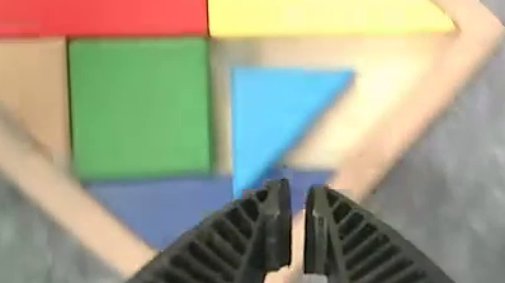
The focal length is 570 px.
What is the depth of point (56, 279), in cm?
15.7
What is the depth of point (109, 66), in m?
0.153
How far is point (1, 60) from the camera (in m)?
0.150
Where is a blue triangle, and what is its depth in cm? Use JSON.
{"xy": [277, 102], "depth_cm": 16.0}
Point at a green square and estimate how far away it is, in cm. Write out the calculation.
Location: (138, 92)
Opposite edges: (72, 110), (210, 105)
Apparent span = √((210 − 72)² + (110 − 105)²) = 138 px
Physical span ≈ 3.6 cm
Distance from the camera = focal length × physical span / apparent span = 570 × 3.6 / 138 = 14.9 cm
